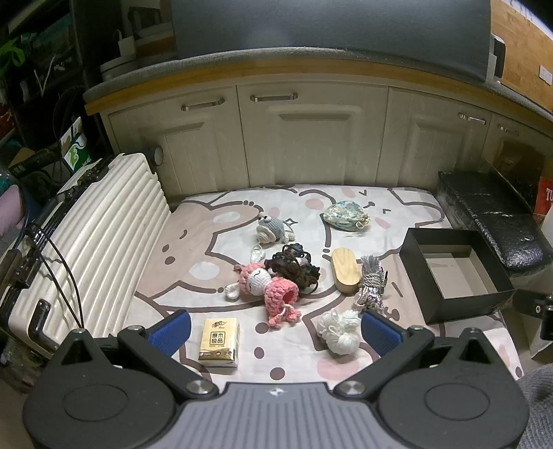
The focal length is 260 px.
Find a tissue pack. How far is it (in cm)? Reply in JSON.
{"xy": [219, 342], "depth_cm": 36.0}
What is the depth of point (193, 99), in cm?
49.8
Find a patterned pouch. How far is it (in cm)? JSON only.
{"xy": [346, 216], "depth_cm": 55.0}
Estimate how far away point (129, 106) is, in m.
0.482
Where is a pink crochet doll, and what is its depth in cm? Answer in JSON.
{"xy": [266, 287], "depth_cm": 41.4}
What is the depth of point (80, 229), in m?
0.334
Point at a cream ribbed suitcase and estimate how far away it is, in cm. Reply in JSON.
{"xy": [104, 235], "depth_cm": 39.0}
